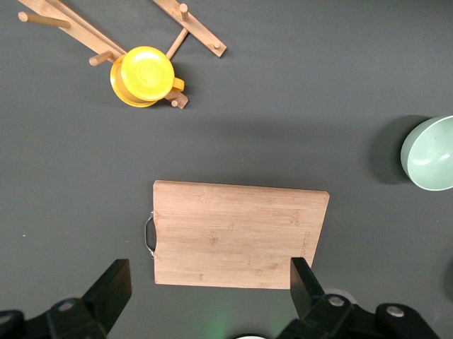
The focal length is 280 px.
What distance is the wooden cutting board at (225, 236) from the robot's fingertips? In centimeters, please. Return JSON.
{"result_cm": 39}
